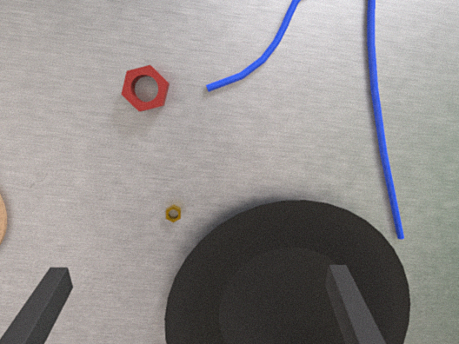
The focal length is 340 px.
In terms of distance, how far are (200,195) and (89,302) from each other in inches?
5.46

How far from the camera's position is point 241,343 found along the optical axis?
32.6 cm

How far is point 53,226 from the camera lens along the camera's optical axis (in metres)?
0.29

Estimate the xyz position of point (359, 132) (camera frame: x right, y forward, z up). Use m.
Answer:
(0.115, 0.300, 0.035)

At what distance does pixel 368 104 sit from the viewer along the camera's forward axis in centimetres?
29.6

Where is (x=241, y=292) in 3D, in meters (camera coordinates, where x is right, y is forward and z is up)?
(0.011, 0.316, -0.110)

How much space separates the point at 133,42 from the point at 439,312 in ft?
1.25

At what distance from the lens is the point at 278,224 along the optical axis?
0.976 ft

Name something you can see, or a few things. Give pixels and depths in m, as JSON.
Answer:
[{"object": "plate", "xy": [280, 290], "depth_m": 0.319}, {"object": "nut", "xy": [131, 84], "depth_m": 0.263}]

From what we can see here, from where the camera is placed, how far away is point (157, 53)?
0.27 m

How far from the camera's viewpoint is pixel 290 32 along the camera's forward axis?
279 millimetres

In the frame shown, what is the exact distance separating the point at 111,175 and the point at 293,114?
0.16m

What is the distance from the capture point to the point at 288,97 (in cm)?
28.9

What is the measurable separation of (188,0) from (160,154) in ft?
0.42

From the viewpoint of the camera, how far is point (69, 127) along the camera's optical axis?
28.0 cm
